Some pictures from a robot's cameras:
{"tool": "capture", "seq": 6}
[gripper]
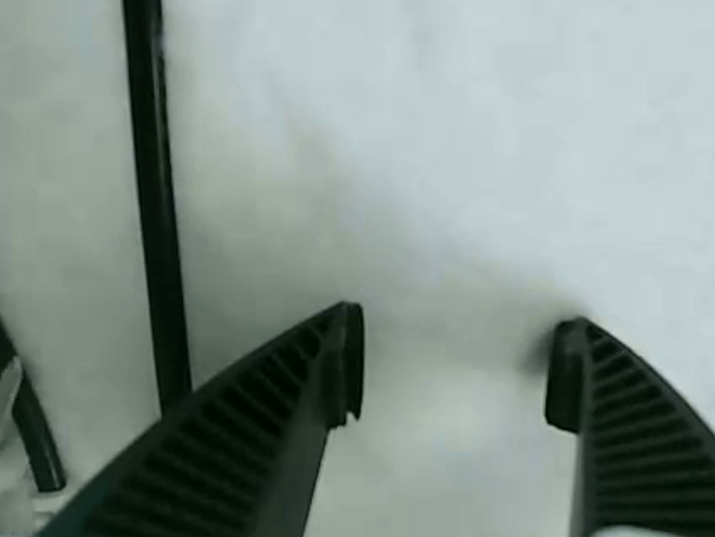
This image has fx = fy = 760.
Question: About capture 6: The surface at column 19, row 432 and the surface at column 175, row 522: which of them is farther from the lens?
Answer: the surface at column 19, row 432

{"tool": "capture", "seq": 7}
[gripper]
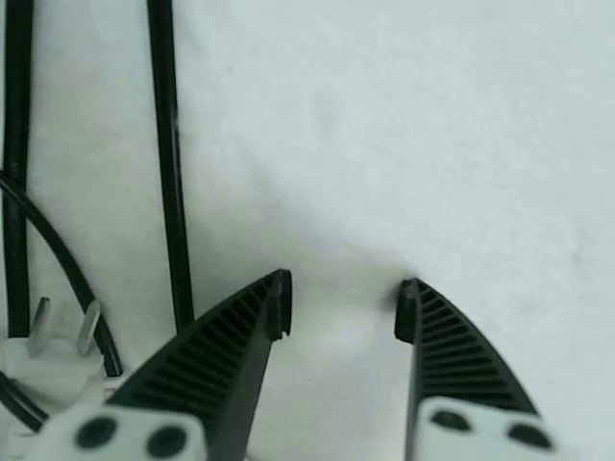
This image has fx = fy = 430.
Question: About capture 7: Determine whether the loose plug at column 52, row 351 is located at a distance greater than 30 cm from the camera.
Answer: nope

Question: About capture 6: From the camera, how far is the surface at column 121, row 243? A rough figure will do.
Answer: 14 cm

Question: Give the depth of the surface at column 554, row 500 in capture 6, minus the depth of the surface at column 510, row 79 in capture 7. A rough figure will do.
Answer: 4 cm

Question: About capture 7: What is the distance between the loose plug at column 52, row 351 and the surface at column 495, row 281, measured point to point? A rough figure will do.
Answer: 15 cm

